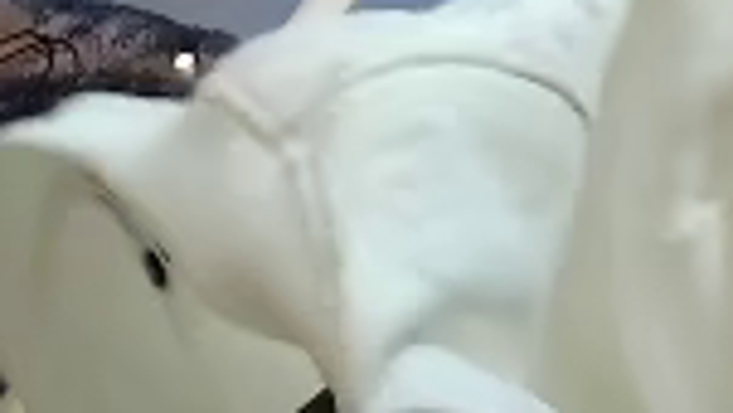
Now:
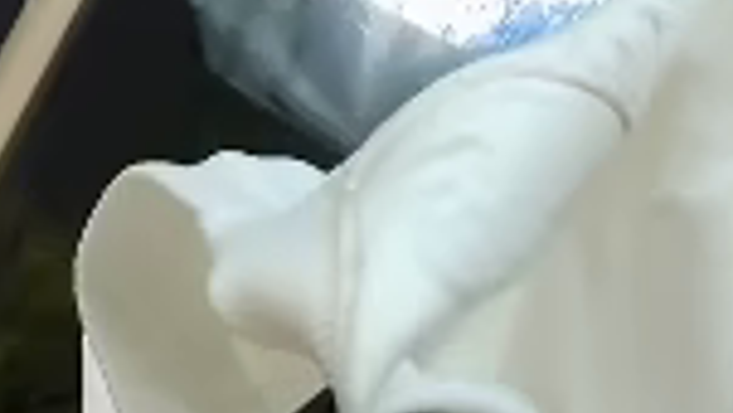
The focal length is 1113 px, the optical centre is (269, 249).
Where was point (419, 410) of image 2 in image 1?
moved
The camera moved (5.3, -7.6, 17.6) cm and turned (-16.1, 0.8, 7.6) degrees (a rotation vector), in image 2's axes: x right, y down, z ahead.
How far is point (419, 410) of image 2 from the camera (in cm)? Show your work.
In image 1: it moved, so can't triangulate
Estimated depth: about 14.5 cm
